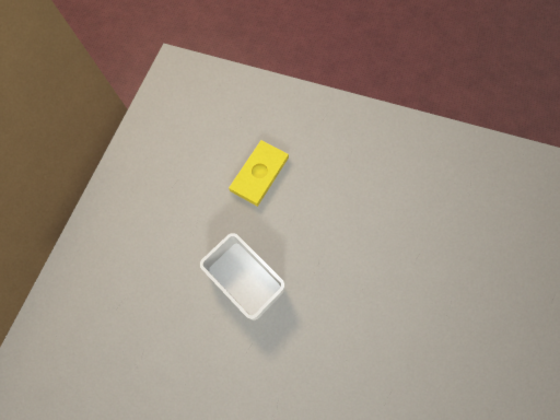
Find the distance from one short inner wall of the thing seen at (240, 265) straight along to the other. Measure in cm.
10.4
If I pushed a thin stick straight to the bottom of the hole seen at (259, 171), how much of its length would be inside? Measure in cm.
0.8
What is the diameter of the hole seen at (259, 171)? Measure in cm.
2.7
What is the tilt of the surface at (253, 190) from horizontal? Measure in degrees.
0
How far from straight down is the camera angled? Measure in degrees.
19
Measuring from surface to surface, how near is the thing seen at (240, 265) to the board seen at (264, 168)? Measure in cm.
6.6
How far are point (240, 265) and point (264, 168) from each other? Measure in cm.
16.6
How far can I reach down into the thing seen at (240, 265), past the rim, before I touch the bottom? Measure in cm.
4.6
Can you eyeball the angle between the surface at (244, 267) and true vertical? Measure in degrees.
90
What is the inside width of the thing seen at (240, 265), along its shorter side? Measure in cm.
6.2
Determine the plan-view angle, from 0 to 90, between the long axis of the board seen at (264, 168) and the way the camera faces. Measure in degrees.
32
